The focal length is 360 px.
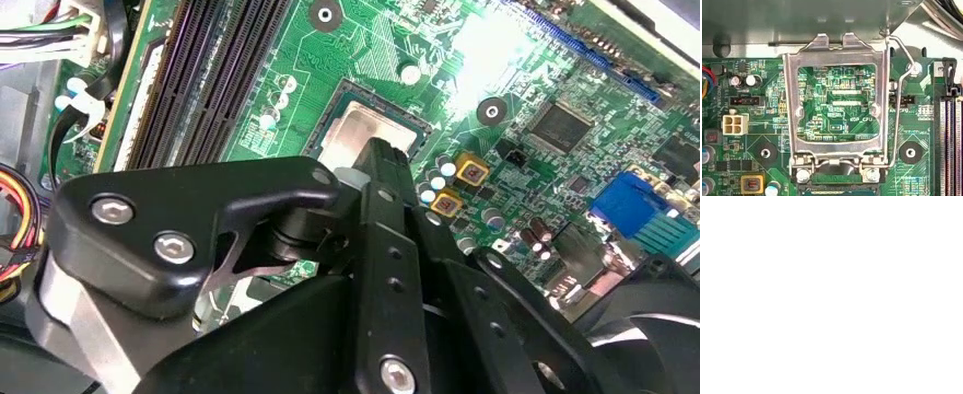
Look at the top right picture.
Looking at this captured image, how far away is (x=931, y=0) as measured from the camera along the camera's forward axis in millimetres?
173

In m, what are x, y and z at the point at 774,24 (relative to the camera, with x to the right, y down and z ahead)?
(-0.024, -0.030, 0.149)

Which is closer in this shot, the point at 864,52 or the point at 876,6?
the point at 876,6

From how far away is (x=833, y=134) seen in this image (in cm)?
18.6

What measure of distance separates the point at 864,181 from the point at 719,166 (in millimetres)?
75

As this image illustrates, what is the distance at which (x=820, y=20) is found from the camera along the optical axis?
0.467 feet

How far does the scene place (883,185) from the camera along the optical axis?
0.610 feet

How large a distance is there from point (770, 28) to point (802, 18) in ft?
0.076

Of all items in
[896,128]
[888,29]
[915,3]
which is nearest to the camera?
[915,3]

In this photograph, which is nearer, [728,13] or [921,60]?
[728,13]

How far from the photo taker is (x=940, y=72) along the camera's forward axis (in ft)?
0.611

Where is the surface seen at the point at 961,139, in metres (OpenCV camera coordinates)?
(0.066, 0.021, 0.183)

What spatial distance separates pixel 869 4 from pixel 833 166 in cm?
9.1

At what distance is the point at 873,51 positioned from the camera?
16.2 cm

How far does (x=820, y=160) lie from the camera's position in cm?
18.2

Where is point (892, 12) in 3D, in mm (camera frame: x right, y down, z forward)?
(22, -31, 132)

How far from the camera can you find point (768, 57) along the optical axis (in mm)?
185

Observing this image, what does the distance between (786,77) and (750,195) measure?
0.067 m

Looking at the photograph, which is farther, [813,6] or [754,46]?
[754,46]

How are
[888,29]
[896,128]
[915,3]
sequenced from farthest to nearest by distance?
[896,128] → [888,29] → [915,3]

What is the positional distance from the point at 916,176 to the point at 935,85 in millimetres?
48

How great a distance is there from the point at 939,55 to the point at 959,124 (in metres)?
0.040

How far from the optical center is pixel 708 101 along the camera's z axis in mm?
184
